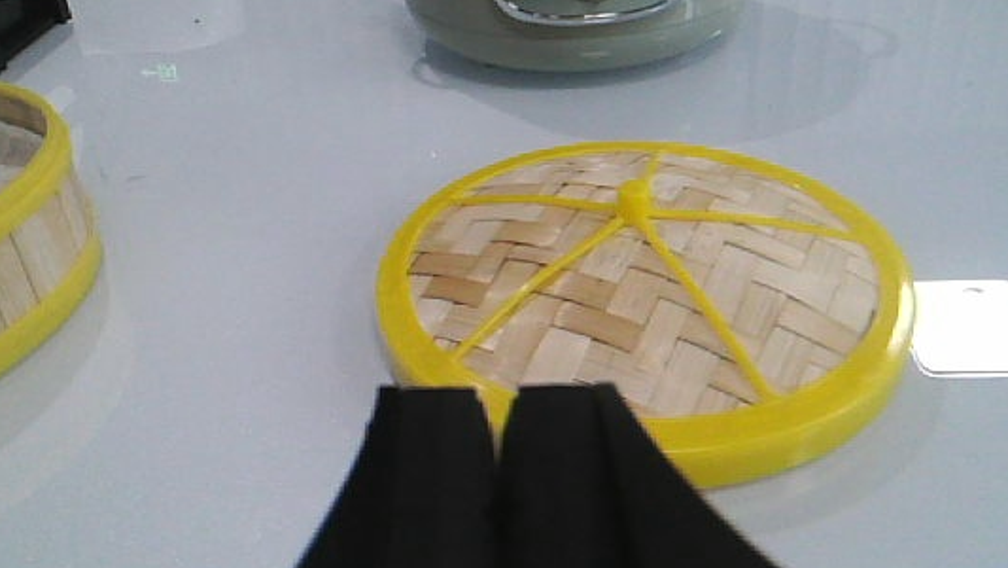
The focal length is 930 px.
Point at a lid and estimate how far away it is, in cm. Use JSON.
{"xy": [706, 281], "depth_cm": 35.1}
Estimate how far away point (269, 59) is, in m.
0.674
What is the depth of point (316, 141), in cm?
55.4
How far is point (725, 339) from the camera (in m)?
0.330
